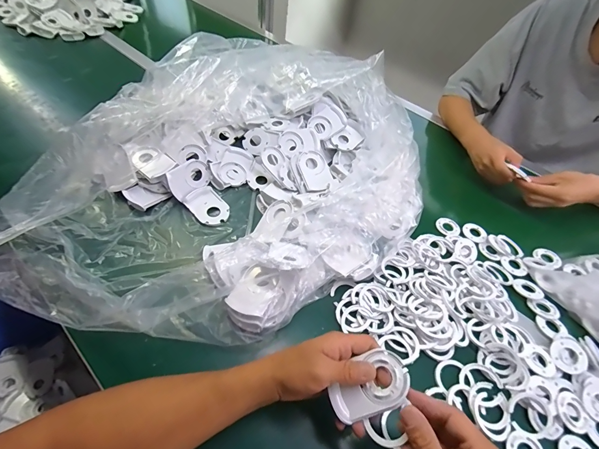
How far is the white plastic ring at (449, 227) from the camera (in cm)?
60.0
